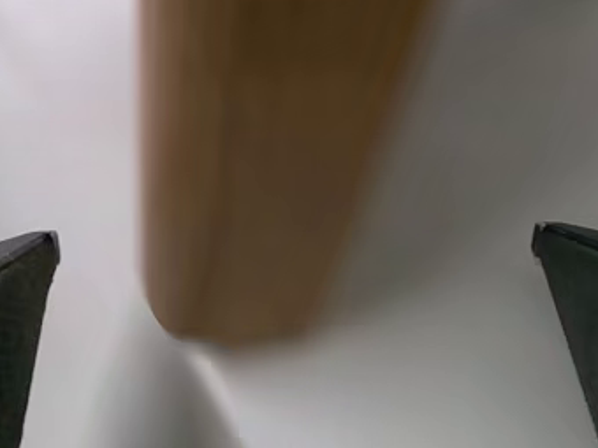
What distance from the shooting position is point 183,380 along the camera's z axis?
11.6 centimetres

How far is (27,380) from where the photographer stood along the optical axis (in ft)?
0.281

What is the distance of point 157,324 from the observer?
0.122 metres

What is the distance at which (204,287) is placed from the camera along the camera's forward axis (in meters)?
0.108

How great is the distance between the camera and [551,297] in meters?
0.105

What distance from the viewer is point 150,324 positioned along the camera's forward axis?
0.122m

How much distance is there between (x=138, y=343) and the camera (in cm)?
12.0

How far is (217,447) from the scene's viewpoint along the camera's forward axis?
4.32 inches
